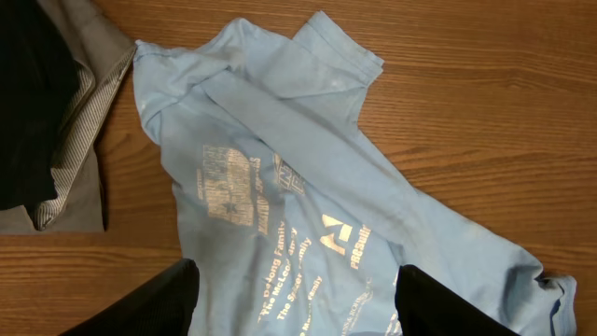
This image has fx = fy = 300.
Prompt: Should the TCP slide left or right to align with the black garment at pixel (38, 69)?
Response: left

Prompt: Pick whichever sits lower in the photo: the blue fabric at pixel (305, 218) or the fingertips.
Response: the fingertips

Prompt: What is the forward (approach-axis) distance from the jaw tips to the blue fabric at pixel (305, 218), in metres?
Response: 0.218

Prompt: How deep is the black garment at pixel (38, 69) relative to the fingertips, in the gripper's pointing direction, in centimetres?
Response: 14.0

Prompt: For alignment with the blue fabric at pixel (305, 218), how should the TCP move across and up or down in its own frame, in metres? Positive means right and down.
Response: 0.008, 0.134

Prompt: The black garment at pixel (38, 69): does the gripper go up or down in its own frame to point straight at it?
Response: up

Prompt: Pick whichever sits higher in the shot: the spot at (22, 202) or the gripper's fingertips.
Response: the spot at (22, 202)

